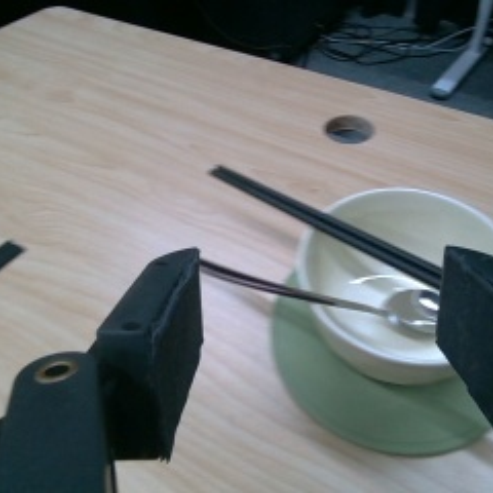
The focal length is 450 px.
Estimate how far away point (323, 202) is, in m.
0.378
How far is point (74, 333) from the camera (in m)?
0.303
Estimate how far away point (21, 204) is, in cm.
39.0
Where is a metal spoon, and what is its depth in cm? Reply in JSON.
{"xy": [409, 309], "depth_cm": 27.5}
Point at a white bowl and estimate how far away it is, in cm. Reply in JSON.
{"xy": [420, 220], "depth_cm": 28.7}
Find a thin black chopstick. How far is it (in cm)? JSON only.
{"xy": [399, 259], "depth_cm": 25.6}
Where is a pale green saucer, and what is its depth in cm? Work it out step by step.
Position in the image: (403, 420)
Edge pixels: (273, 345), (470, 442)
Apparent size = sqrt((470 - 273)**2 + (442 - 345)**2) = 220 px
True size ~ 12.5 cm
Distance = focal length * true size / apparent size = 450 * 12.5 / 220 = 25.6 cm
